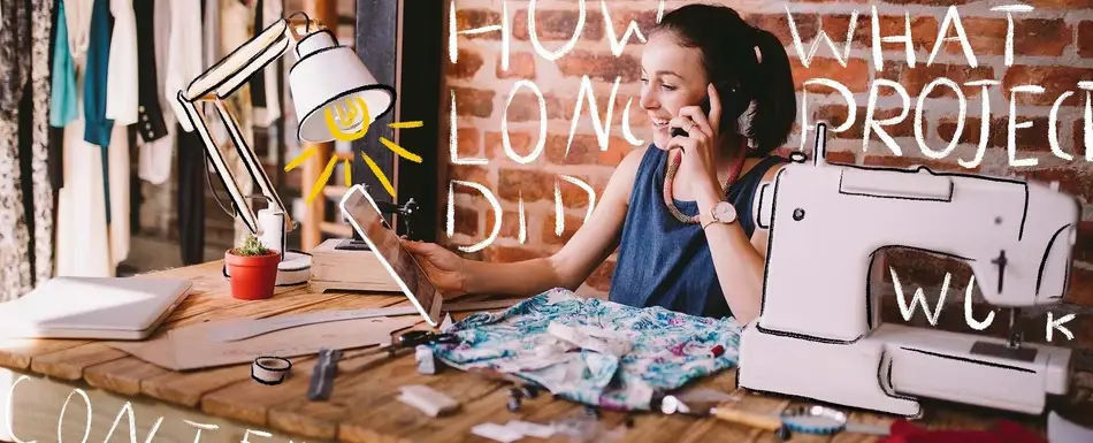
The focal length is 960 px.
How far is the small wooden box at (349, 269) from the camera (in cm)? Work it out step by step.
Opposite edges: (308, 280), (397, 282)
True size across the line of sight ≈ 18.5 cm
Size in pixels = √((397 - 308)² + (282 - 280)²) = 89 px
Distance from the camera = focal length · true size / size in pixels = 960 · 18.5 / 89 = 199.6 cm
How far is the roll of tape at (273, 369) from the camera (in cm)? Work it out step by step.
Opposite edges: (250, 369), (292, 369)
True size across the line of sight ≈ 6.1 cm
Size in pixels = 292 - 250 = 42 px
Distance from the camera = focal length · true size / size in pixels = 960 · 6.1 / 42 = 139.4 cm
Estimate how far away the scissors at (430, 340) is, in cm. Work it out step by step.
Opposite edges: (393, 342), (459, 337)
True size across the line of sight ≈ 10.9 cm
Size in pixels = √((459 - 393)² + (342 - 337)²) = 66 px
Distance from the camera = focal length · true size / size in pixels = 960 · 10.9 / 66 = 158.5 cm
